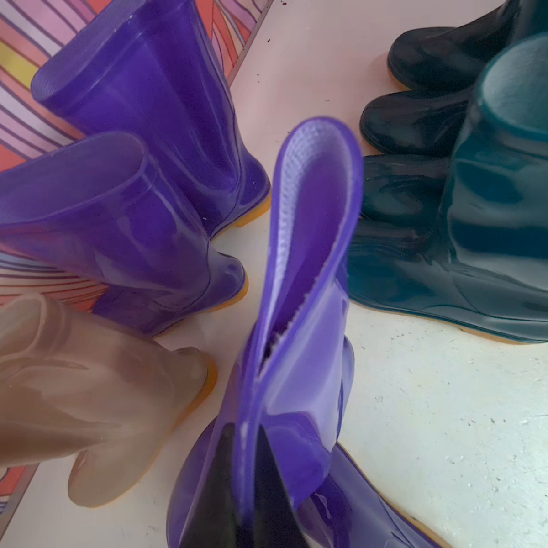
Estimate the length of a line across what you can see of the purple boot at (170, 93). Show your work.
Actual size ≈ 21.3 cm
Edges: (85, 27), (257, 161)
Apparent size = √((257 - 85)² + (161 - 27)²) = 218 px
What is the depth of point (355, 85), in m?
0.46
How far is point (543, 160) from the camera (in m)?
0.12
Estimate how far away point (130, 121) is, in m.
0.26
